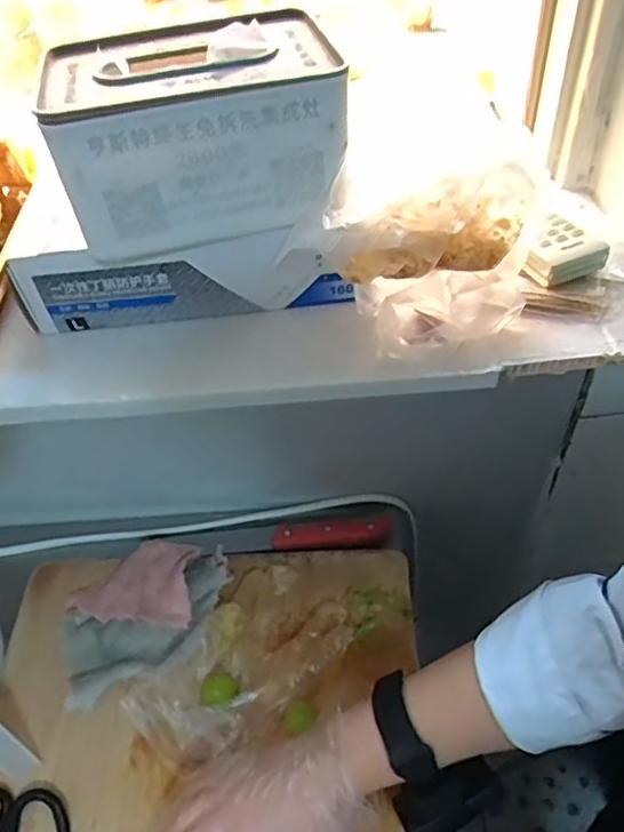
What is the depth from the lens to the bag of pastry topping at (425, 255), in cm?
36.1
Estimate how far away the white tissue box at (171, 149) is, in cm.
37.7
